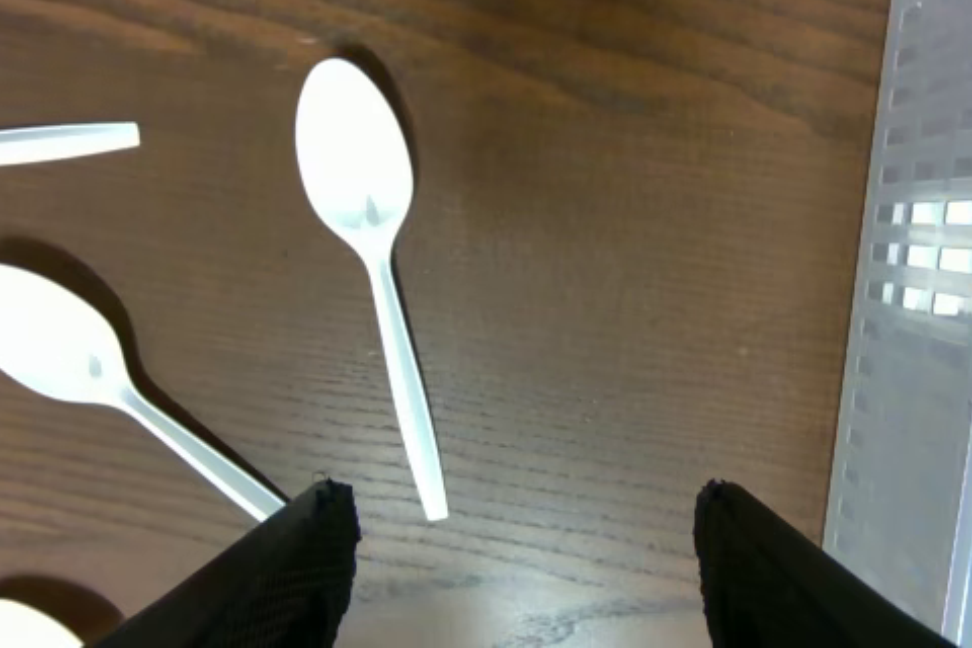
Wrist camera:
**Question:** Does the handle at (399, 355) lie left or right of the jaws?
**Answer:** Left.

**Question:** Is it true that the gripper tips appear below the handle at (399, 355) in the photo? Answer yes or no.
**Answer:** Yes.

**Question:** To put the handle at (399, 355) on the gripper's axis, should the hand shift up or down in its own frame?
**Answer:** Down.

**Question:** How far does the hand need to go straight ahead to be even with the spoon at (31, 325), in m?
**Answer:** 0.126 m.

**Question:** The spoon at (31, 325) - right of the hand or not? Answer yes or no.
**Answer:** No.

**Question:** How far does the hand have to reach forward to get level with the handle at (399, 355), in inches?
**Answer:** 5.3 in.

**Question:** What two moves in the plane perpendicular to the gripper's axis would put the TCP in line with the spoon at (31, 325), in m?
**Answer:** 0.170 m left; 0.040 m down.

